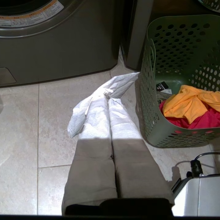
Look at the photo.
### How far apart, point to point, are the basket at (198,46) and the open washer at (30,54)? Give it in m. Number only.
0.637

### Measure pixel (15,71) to pixel (60,92), straight line. Give it in m. Number only.
0.213

### does the camera sit more than 0.5m from the basket at (198,46)
yes

